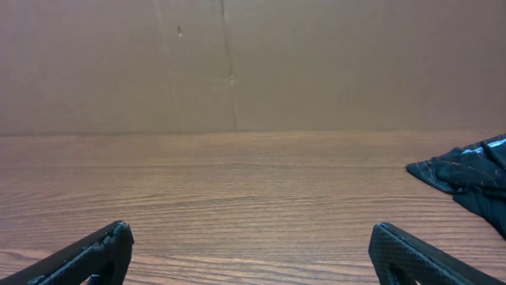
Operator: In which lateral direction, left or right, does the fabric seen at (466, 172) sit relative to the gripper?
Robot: Right.
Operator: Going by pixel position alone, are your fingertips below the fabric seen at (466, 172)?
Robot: Yes.
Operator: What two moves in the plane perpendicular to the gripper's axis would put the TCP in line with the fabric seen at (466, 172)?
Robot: 0.329 m right, 0.134 m down.
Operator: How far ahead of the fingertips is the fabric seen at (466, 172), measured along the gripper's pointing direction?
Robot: Approximately 0.264 m.
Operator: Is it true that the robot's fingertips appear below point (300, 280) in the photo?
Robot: No.
